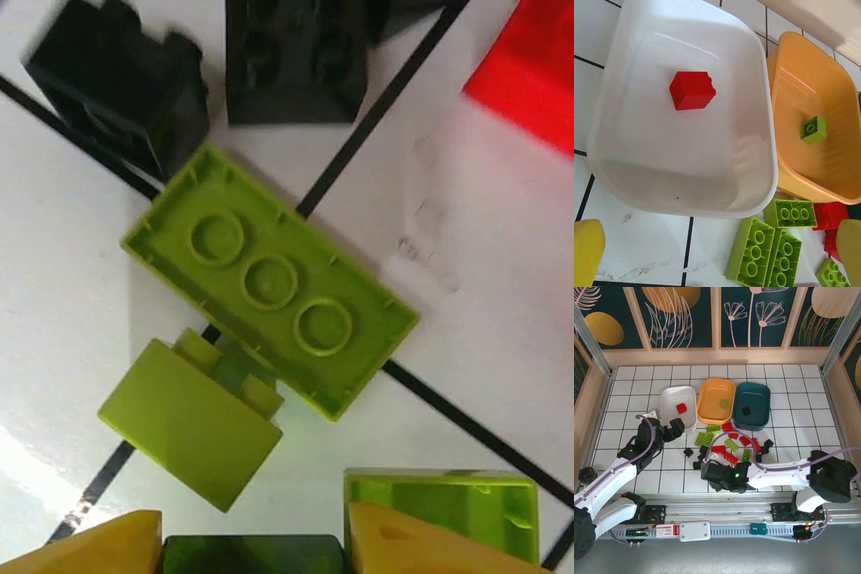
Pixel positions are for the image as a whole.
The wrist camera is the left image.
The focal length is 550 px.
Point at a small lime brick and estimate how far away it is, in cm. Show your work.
Location: (190, 424)
Edge pixels: (132, 365), (262, 461)
Size in the image = √((262 − 132)² + (461 − 365)²) = 162 px
Physical size ≈ 3.1 cm
Depth = focal length × physical size ÷ size in the image = 550 × 3.1 ÷ 162 = 10.5 cm
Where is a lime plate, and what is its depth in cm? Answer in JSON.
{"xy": [269, 282], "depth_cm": 12.8}
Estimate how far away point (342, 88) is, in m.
0.122
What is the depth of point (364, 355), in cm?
12.6
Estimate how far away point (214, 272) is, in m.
0.128
